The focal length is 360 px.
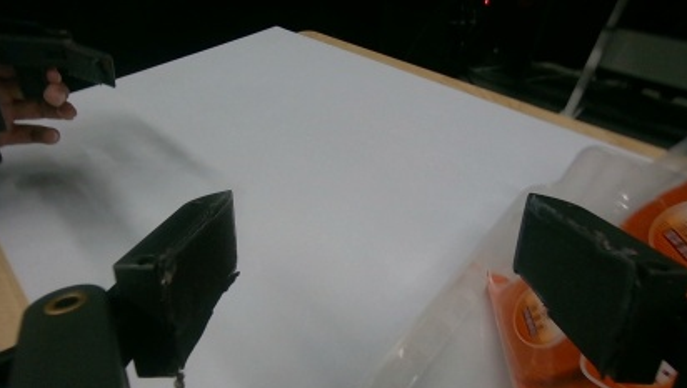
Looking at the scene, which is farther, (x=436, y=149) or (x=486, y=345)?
(x=436, y=149)

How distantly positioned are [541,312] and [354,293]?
0.12 metres

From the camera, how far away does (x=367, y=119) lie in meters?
0.44

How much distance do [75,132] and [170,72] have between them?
0.566ft

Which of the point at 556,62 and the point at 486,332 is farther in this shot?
the point at 556,62

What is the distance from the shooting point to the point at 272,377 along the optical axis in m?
0.22

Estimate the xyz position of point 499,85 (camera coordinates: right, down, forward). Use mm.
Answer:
(802, -557, 1870)

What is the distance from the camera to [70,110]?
0.33 meters

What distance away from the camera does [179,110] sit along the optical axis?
0.46 metres

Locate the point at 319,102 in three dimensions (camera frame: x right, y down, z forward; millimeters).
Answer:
(-31, -119, 471)

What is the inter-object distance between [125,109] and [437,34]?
1.46m

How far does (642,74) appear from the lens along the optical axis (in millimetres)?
1401

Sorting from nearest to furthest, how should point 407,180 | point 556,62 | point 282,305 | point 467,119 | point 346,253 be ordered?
point 282,305 → point 346,253 → point 407,180 → point 467,119 → point 556,62

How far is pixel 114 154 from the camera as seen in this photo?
38.9 cm

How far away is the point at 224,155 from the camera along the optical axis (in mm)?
388

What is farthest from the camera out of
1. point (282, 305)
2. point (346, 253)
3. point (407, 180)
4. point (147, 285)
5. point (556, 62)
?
point (556, 62)

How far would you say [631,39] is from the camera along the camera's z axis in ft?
4.48

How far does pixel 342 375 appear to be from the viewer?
0.22 m

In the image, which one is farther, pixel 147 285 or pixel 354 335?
pixel 354 335

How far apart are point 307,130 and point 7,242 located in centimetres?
29.5

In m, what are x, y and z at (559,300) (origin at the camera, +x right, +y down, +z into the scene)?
(0.049, 0.024, 0.082)

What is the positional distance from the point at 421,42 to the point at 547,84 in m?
0.72

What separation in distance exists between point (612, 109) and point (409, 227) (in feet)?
6.18
